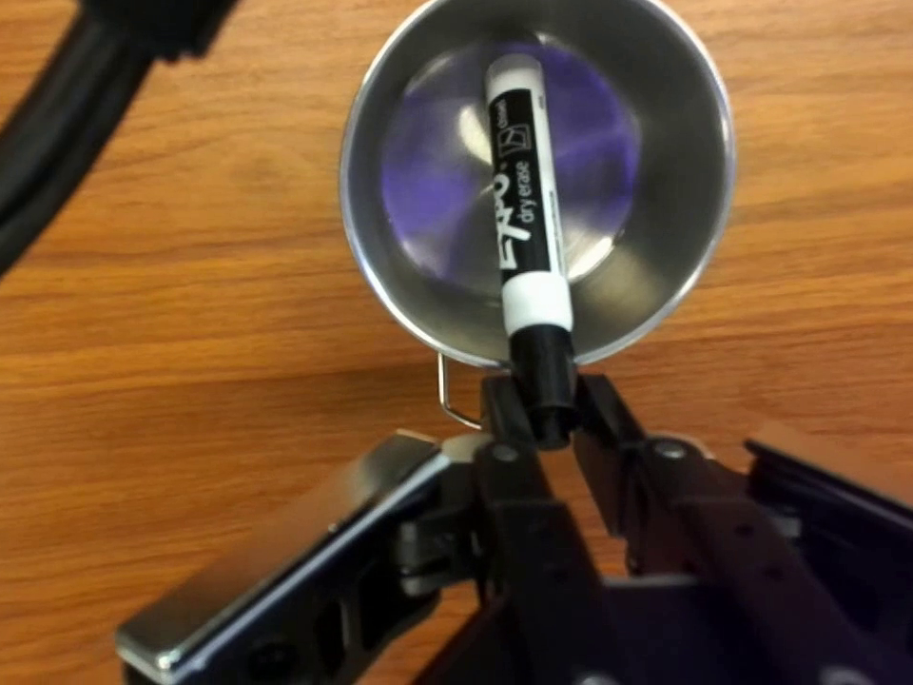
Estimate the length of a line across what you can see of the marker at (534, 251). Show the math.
Actual span ≈ 1.6 cm
Endpoints: (499, 255), (562, 248)
Span in pixels = √((562 − 499)² + (255 − 248)²) = 63 px
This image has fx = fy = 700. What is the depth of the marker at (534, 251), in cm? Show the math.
Depth = focal length × actual span ÷ span in pixels = 700 × 1.6 ÷ 63 = 17.8 cm
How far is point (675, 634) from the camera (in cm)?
8.4
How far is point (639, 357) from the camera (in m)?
0.260
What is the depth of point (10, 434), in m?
0.270
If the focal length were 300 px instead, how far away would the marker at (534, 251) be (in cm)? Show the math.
Depth = focal length × actual span ÷ span in pixels = 300 × 1.6 ÷ 63 = 7.6 cm
